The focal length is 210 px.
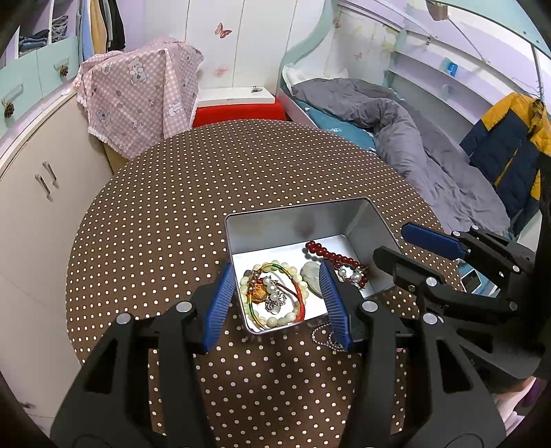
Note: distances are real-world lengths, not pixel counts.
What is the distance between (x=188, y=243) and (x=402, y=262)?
7.91 inches

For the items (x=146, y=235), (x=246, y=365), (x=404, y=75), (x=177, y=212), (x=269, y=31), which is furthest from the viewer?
(x=404, y=75)

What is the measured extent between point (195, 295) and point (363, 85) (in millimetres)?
1751

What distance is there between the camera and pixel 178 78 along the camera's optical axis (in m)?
0.763

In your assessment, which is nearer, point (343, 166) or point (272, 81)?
point (343, 166)

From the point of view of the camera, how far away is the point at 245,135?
0.366 meters

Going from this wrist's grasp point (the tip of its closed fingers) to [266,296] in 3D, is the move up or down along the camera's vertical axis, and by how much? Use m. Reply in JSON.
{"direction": "down", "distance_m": 0.042}

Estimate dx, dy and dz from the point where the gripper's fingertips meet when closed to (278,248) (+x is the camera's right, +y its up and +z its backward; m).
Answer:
(0.003, -0.003, -0.095)

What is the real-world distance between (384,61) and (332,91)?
3.243 ft

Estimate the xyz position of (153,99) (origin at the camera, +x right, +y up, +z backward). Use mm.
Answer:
(-551, 508, -738)

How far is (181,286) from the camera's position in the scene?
18.3 cm

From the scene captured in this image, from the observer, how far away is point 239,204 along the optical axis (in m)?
0.261

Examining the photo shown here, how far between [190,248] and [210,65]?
160.5cm

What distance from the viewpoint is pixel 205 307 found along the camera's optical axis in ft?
0.252

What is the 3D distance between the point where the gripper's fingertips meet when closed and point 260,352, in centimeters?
9.0

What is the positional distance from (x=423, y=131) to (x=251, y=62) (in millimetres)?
1331

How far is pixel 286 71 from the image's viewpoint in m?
1.400

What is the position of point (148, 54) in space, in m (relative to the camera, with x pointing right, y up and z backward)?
(-0.540, 0.668, -0.586)

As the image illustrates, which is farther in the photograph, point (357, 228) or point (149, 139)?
point (149, 139)

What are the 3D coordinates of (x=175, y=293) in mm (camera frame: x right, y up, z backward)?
(-96, -76, -177)

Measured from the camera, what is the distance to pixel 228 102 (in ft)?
4.237

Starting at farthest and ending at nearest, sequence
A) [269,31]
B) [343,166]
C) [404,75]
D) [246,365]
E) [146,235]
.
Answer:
[404,75]
[269,31]
[343,166]
[146,235]
[246,365]

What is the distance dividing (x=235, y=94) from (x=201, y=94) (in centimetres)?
25.1

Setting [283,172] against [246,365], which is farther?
[283,172]

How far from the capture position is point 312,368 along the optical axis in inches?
5.85

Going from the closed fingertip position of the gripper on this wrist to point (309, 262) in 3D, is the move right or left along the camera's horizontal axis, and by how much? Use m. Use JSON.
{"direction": "right", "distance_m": 0.034}

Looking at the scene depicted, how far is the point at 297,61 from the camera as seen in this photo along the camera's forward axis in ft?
4.607
